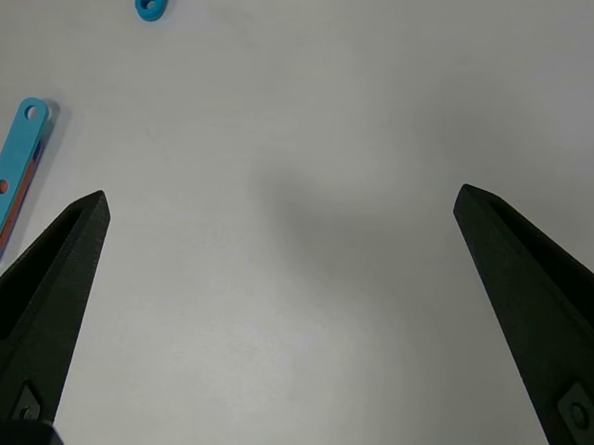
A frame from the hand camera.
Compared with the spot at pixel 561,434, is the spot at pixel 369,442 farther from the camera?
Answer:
Yes
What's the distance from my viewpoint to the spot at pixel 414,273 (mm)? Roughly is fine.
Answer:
251
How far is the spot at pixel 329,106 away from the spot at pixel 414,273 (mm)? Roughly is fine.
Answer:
105
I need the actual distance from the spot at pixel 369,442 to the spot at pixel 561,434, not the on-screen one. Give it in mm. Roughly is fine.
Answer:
175
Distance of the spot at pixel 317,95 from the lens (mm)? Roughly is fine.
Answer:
266
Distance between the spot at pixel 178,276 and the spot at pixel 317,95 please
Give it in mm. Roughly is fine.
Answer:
133
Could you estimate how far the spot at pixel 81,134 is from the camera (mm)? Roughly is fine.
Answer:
274
